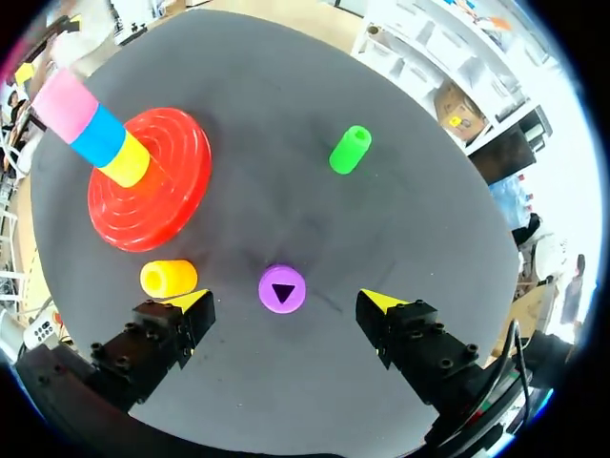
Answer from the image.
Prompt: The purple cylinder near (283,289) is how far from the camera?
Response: 128 mm

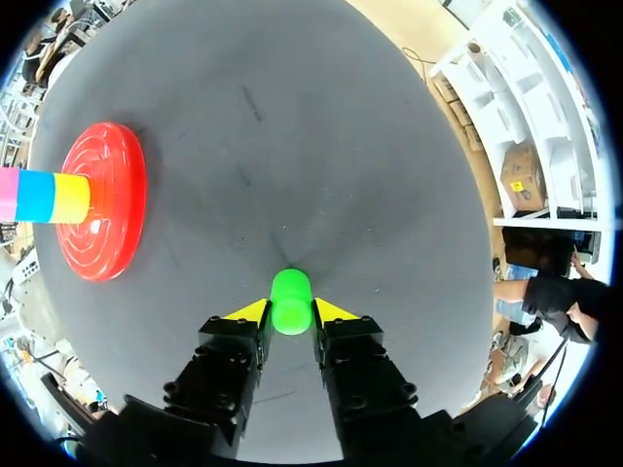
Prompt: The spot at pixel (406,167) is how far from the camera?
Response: 153 mm

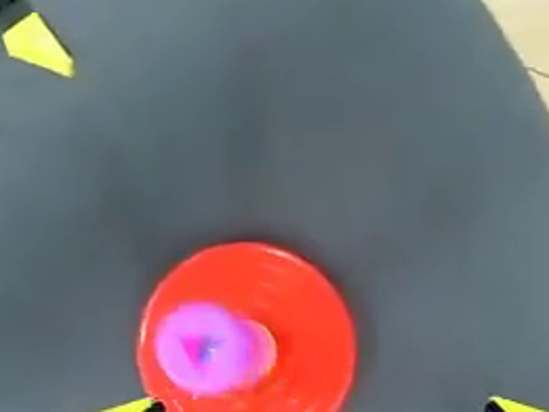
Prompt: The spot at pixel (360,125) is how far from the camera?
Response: 407 mm

